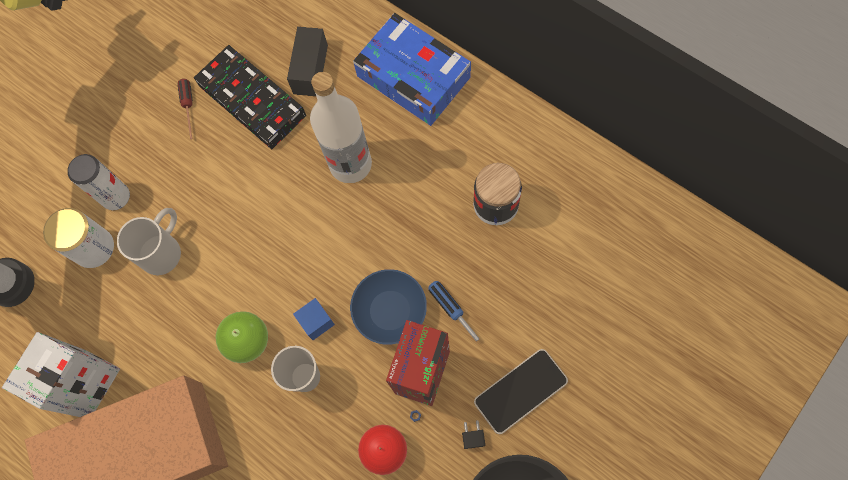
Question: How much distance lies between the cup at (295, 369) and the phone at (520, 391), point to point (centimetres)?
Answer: Roughly 37 centimetres.

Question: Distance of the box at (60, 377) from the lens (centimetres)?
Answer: It's roughly 119 centimetres from the lens.

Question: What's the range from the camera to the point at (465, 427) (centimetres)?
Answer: Approximately 129 centimetres.

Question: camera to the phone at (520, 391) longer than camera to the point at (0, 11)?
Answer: no

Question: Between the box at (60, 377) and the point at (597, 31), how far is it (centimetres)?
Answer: 93 centimetres or so.

